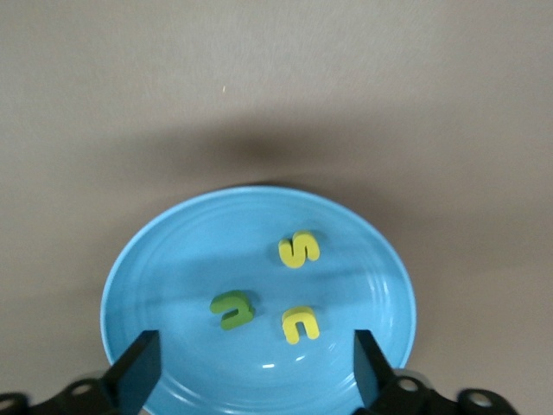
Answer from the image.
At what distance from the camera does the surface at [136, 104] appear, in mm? 188 mm
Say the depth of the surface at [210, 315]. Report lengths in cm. 22.7 cm
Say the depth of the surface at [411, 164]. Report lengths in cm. 20.3 cm
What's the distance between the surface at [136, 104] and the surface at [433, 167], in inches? 7.0 in
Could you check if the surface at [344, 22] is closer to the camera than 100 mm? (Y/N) N
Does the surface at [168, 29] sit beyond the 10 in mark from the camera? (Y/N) N
